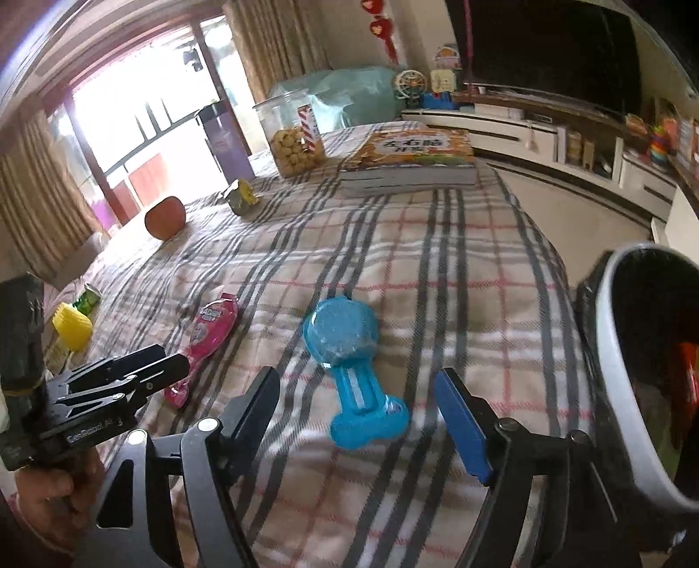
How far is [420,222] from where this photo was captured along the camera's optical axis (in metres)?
0.22

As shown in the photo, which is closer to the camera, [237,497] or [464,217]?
[237,497]

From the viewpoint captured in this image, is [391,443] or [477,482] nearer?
[477,482]

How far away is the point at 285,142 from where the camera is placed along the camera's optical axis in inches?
15.11

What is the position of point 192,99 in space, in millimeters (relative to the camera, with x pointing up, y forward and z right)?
(2495, 2184, -2006)

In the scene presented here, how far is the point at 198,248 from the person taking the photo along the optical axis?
0.32 m

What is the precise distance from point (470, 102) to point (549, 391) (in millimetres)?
1790

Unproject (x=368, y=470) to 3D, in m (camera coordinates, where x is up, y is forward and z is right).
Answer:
(-0.080, 0.110, 0.007)

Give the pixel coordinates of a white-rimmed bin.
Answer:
[620, 349]

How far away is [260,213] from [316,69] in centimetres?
265.2

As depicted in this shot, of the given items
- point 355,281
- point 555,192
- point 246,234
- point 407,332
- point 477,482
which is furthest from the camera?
point 555,192

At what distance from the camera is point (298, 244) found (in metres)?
0.26

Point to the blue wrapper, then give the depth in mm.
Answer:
(349, 375), 134 mm

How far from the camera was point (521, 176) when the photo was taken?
1.23 metres

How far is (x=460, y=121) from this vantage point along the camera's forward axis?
1.33m

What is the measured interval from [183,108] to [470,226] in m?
3.79

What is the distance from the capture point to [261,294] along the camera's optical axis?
0.22 meters

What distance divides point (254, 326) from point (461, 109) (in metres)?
1.85

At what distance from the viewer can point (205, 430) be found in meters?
0.07
